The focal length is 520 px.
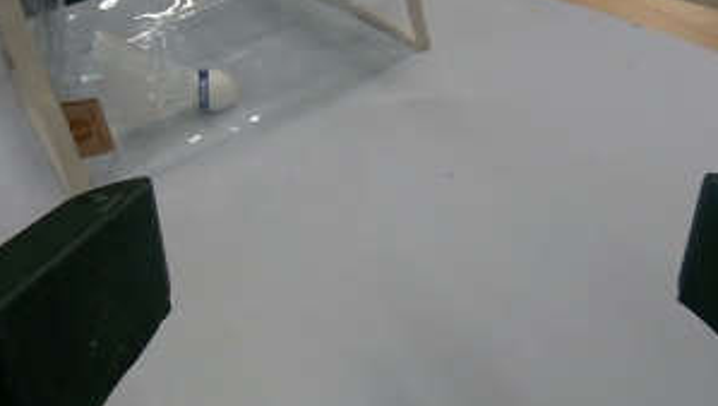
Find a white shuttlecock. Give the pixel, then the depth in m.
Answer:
[159,80], 0.328 m

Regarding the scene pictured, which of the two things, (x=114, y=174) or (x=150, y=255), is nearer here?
(x=150, y=255)

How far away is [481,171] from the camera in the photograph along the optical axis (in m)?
0.277

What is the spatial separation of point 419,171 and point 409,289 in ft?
0.252

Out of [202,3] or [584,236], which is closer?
[584,236]

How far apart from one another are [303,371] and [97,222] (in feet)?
0.496

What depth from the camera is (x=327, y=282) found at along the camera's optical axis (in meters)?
0.239

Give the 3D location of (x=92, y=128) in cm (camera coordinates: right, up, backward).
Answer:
(-13.8, 3.9, -27.8)

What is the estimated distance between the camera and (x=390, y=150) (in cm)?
29.9

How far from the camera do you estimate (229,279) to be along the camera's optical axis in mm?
248

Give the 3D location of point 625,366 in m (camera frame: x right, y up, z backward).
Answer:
(0.101, -0.062, -0.192)

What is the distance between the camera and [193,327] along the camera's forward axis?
23.1 centimetres

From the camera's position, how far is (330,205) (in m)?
0.274

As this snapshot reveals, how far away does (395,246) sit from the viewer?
248 millimetres

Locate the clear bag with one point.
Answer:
[176,25]

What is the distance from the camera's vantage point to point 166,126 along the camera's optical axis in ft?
1.122

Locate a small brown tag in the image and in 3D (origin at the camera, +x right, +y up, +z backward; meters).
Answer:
[85,128], at (-0.141, 0.039, -0.277)

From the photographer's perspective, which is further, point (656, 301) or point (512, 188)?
point (512, 188)

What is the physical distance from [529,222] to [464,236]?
32 millimetres

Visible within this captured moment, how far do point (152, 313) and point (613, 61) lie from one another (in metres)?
0.337
